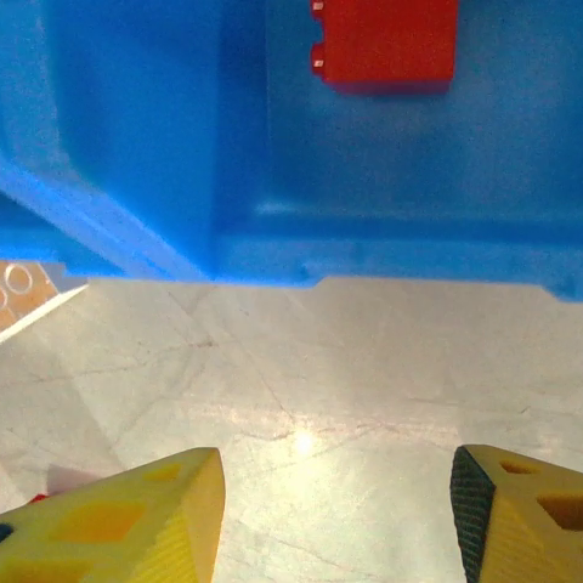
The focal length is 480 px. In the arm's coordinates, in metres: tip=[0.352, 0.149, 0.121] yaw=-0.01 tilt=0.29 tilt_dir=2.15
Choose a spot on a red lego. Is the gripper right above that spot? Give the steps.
Red lego: at (383, 45)
Spot straight below the gripper: (380, 322)
Offset right in the picture: about 0.004 m
Offset up in the picture: about 0.095 m
Picture right, in the arm's axes = (cos(yaw), sin(yaw)) = (cos(-0.01), sin(-0.01)) = (1.000, -0.010)
Picture up, in the arm's axes = (-sin(yaw), cos(yaw)) = (0.010, 1.000)
Move = offset right * picture right + offset up * picture up = 0.004 * (1.000, -0.010) + 0.095 * (0.010, 1.000) = (0.005, 0.095) m
Target = tip + move = (0.352, 0.149) + (0.005, 0.095) = (0.357, 0.244) m
Length of the move = sqrt(0.005^2 + 0.095^2) = 0.095 m
Lined up (within 0.02 m)? 0.095 >= 0.02, so no
